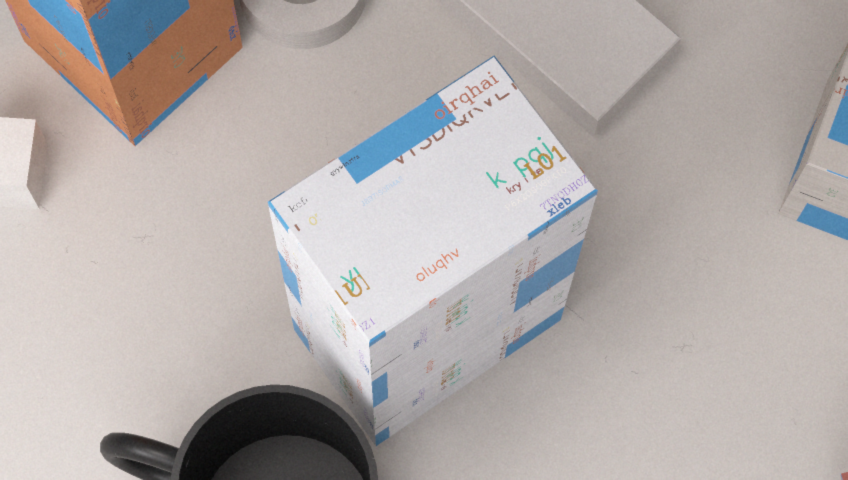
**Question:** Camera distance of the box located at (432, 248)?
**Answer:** 673 millimetres

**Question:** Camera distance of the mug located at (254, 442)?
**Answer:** 823 millimetres

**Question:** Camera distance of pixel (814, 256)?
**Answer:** 855 millimetres

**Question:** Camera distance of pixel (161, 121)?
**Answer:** 870 millimetres

